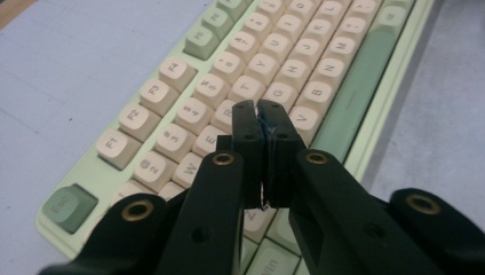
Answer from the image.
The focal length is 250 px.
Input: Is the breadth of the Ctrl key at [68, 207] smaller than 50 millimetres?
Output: yes
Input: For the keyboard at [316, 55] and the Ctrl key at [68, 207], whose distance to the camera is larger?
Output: the keyboard
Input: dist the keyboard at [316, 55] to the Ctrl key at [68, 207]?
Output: 15.9 centimetres
